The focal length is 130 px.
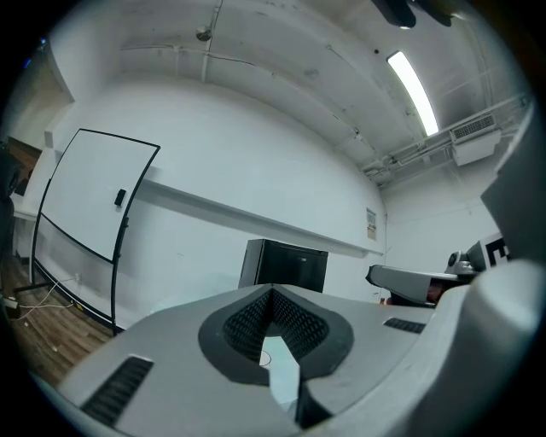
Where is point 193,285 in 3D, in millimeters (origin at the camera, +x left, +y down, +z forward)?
(648, 544, 885)

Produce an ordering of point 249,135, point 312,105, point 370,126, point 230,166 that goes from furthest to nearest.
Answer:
point 370,126, point 312,105, point 249,135, point 230,166

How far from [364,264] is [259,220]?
194.5 centimetres

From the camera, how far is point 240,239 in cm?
112.3

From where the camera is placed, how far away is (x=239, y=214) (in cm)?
115.4

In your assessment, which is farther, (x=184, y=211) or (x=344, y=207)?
(x=344, y=207)

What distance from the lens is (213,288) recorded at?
947 millimetres

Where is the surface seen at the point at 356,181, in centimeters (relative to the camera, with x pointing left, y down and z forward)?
(-143.5, -64.7, 194.6)

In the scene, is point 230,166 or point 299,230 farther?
point 299,230

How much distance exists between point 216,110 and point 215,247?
1.402 meters

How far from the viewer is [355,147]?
1.746 m

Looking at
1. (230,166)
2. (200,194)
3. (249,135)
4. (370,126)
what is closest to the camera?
(200,194)

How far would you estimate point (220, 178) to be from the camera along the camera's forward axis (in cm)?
99.1

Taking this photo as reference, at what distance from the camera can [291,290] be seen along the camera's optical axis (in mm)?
95

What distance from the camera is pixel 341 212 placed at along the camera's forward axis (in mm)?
1587

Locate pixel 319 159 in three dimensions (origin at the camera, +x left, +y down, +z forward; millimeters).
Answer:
(-631, -808, 1592)

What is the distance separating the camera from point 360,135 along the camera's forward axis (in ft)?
4.542

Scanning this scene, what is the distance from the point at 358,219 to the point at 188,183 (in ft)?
7.132

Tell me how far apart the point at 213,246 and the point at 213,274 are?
0.238 m

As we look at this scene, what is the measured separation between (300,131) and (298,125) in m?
0.094

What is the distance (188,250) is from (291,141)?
159.5 cm

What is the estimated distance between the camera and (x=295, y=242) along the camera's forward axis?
53.49 inches

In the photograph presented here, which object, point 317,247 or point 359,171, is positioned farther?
point 359,171
